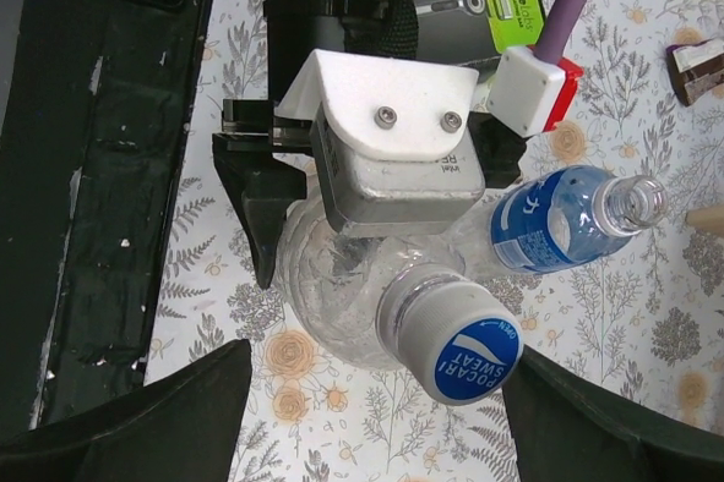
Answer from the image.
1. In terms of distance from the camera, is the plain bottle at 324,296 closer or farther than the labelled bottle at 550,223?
closer
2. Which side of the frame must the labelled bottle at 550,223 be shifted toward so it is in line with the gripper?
left
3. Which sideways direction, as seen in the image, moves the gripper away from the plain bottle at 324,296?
right
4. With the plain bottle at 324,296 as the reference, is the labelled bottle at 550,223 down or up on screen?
up
